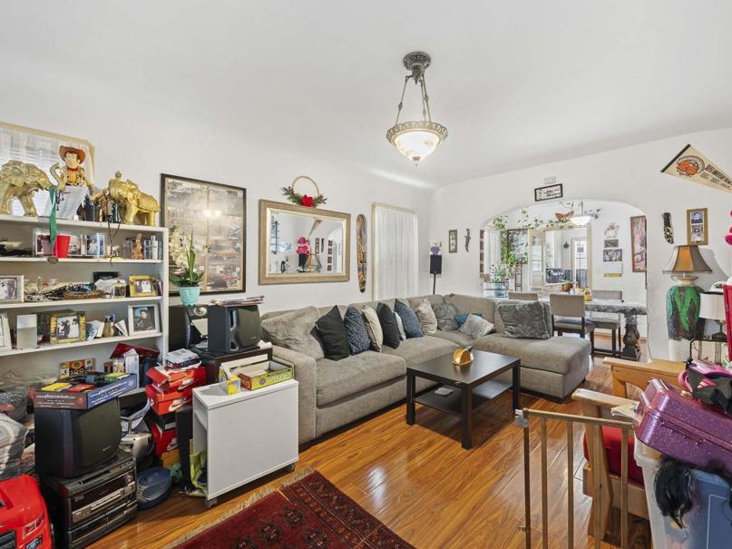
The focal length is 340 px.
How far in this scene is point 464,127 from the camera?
9.50 feet

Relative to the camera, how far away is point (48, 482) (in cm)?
175

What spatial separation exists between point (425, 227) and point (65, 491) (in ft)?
15.2

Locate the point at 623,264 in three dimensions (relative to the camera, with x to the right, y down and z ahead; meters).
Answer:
(4.46, -0.18, 5.50)

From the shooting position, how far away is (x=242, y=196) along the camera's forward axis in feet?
10.8

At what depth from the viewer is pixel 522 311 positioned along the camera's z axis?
3.66 metres

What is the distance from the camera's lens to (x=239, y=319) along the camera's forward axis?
93.7 inches

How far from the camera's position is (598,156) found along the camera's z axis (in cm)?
359

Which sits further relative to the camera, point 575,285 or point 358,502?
point 575,285

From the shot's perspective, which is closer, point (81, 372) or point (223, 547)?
point (223, 547)

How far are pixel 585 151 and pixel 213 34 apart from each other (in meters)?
3.64

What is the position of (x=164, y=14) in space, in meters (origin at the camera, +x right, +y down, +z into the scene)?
(-0.95, -1.25, 1.67)

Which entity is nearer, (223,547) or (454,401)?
(223,547)

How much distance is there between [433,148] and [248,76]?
49.4 inches

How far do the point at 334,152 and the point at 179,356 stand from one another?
7.83 feet

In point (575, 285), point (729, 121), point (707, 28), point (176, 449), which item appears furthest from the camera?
point (575, 285)

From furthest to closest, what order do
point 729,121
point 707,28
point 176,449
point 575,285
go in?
1. point 575,285
2. point 729,121
3. point 176,449
4. point 707,28

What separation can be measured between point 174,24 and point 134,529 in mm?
2508

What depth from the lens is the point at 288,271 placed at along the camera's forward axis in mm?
3645

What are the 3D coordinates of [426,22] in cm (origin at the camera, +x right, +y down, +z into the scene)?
(31, -124, 161)

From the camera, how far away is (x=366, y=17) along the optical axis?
161 centimetres

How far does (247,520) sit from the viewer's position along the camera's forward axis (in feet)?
5.97

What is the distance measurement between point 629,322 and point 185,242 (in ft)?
16.6
